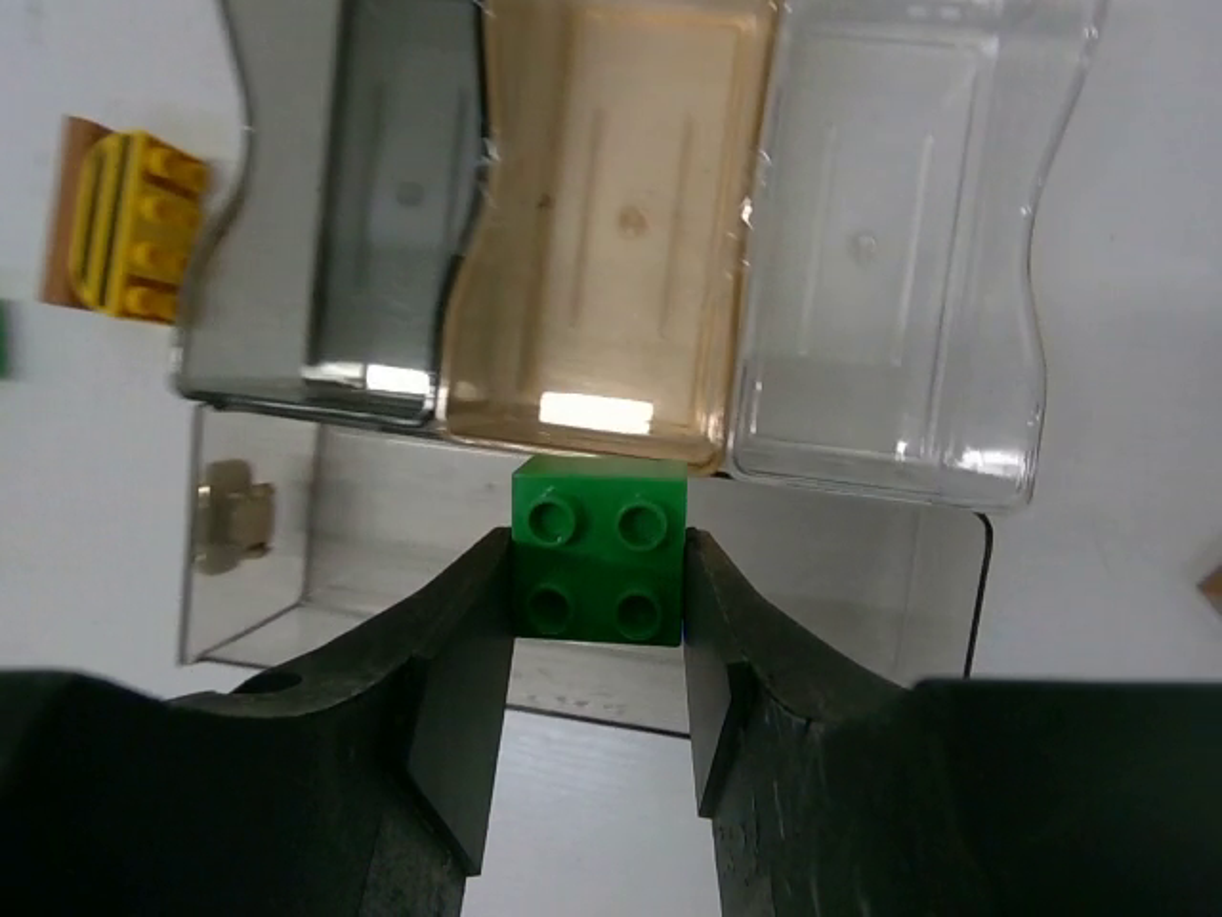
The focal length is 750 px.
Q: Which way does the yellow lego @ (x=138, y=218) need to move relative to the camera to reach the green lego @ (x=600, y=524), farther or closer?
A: closer
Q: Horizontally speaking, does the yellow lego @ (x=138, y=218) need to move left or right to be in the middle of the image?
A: right
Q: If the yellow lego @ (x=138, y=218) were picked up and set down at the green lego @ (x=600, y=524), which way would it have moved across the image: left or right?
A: right
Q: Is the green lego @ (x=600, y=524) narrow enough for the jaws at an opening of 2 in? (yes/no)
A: yes
